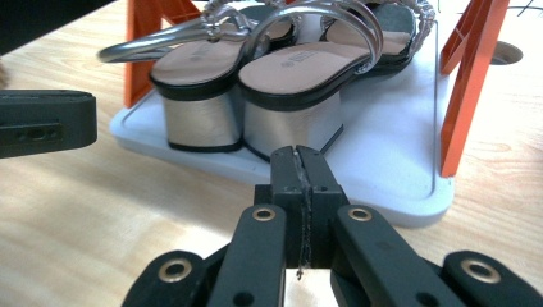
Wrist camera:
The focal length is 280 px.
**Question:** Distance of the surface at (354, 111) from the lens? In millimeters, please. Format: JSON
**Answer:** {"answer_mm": 202}

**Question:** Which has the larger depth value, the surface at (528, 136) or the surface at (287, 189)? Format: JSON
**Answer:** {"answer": "surface at (528, 136)"}

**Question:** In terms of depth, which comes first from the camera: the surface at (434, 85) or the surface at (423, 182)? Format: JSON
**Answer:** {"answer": "surface at (423, 182)"}

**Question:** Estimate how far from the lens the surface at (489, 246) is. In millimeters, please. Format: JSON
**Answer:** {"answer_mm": 136}

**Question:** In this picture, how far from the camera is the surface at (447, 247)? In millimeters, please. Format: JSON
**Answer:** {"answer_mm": 138}

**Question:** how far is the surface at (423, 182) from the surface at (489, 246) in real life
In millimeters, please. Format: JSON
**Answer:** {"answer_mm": 42}

